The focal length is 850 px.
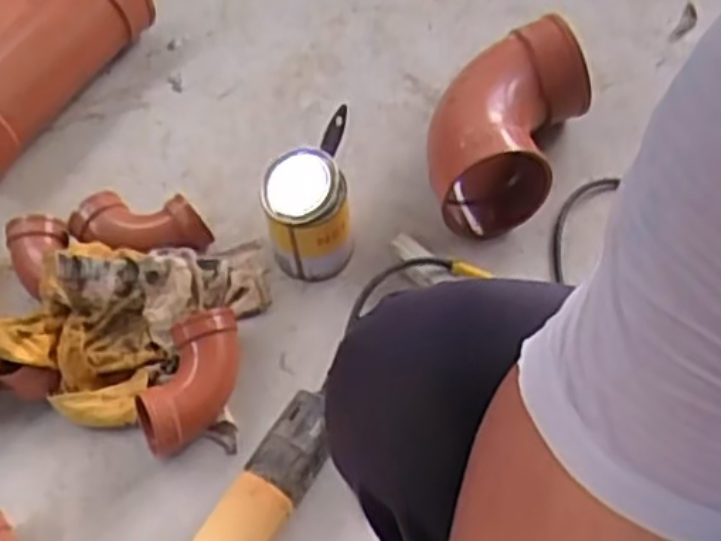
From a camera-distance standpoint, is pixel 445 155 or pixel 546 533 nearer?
pixel 546 533

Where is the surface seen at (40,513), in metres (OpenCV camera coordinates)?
(-0.286, 0.217, 0.759)

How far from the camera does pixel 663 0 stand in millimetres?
972

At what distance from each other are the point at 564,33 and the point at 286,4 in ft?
1.152

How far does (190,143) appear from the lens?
0.953 m

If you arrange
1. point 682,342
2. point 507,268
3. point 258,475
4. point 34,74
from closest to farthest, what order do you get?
point 682,342, point 258,475, point 507,268, point 34,74

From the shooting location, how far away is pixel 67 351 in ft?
2.582

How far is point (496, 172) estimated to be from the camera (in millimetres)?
838

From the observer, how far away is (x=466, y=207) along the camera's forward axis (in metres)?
0.863

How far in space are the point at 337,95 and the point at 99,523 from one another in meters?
0.526

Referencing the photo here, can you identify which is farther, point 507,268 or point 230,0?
point 230,0

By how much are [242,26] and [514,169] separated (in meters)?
0.390

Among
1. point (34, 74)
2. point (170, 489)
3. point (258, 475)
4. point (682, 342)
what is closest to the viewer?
point (682, 342)

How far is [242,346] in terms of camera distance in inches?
32.61

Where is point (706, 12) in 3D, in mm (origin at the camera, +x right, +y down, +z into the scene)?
(389, -291, 958)

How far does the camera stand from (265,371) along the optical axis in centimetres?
81.8

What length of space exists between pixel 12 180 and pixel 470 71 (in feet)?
1.694

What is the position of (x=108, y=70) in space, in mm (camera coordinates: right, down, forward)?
(-298, -236, 1002)

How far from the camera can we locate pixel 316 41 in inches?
40.33

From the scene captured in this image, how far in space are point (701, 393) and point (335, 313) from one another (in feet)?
2.028

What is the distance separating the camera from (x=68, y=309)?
80.4 cm

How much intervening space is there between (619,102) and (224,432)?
0.548 metres

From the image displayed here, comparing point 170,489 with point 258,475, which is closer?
point 258,475
